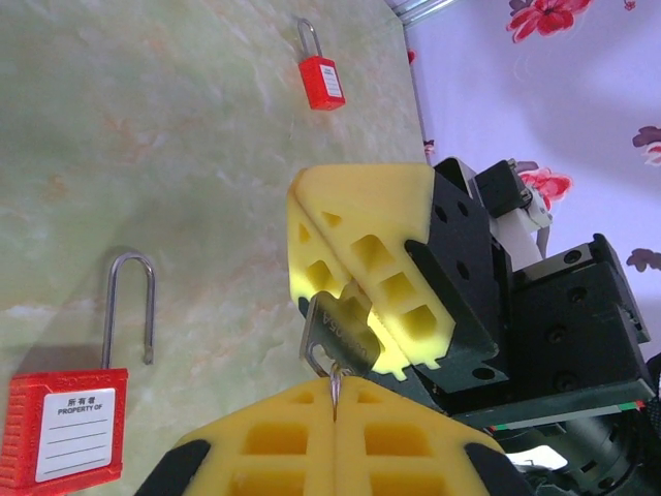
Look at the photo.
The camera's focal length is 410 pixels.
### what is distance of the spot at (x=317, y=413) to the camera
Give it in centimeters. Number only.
7.3

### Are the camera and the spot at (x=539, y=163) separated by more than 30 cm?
Yes.

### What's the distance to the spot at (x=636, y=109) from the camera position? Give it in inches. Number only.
22.0

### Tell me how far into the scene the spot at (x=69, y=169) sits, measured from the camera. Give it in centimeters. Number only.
19.5

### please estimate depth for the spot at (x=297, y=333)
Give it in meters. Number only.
0.315

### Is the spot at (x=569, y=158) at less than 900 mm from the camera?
Yes.

